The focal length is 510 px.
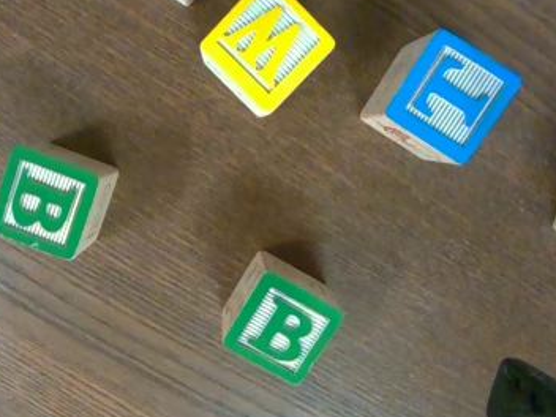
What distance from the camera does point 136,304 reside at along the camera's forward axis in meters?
0.194

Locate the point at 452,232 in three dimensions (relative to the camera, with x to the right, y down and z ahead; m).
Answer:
(0.064, 0.009, 0.202)

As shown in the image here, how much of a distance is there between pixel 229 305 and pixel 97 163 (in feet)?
0.231

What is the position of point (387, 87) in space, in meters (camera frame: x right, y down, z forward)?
(0.035, -0.039, 0.174)

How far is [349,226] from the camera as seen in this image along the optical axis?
198 mm

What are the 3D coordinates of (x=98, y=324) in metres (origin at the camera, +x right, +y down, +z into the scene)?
(-0.071, 0.046, 0.194)

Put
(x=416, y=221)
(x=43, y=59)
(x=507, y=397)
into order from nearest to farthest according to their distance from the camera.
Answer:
(x=507, y=397) < (x=43, y=59) < (x=416, y=221)

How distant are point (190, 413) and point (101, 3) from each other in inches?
6.33

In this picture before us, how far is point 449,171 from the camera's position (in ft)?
0.651

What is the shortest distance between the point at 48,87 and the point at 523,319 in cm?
20.0

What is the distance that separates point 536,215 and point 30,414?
21.2cm

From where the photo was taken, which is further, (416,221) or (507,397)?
(416,221)

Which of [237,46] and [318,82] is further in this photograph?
[318,82]

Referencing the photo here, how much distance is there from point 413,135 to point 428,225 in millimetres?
48

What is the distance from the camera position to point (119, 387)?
19.8 cm

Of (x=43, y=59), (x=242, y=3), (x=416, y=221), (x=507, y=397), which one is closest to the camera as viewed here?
(x=507, y=397)

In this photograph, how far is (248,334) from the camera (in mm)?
168

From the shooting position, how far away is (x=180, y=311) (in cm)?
19.6

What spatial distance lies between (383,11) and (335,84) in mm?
29

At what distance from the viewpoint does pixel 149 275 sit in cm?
19.3

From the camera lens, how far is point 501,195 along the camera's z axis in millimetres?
201

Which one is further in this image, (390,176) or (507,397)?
(390,176)

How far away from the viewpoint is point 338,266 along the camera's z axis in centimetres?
20.0
